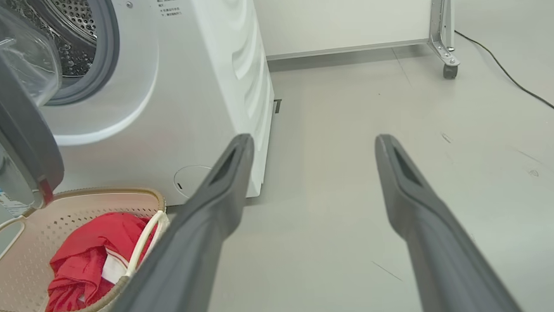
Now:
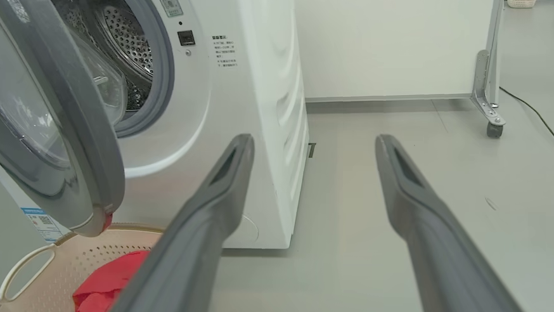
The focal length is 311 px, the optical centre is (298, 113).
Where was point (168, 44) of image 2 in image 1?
[108, 0]
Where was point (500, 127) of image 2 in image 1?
[455, 67]
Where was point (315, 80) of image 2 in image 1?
[275, 35]
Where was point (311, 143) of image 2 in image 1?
[276, 100]
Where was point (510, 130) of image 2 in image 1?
[465, 71]
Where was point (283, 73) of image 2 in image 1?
[237, 26]
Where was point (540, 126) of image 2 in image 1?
[492, 65]
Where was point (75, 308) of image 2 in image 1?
[54, 274]
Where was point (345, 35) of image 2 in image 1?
out of view
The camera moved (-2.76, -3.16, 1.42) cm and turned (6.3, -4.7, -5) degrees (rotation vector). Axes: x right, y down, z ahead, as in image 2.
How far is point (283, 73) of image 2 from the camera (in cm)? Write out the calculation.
Match in image 1: (237, 26)
Lens distortion: small
With the camera's turn undone = (237, 26) rotated by (-6.3, 4.7, 5) degrees = (270, 59)
Disparity in y = 59 − 73 = -14 px
Pixels from centre = 59 − 113 = -54 px
Depth = (focal length × move down − pixels from centre × move ahead) ÷ disparity = (311 × (-3.16) − (-54) × 1.42) ÷ (-14) = (-982.76 − (-76.68)) ÷ (-14) = -906.08 ÷ (-14) = 64.7 cm
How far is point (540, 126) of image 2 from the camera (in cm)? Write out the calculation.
Match in image 1: (492, 65)
Lens distortion: too large to triangulate
Depth ≈ 96.2 cm
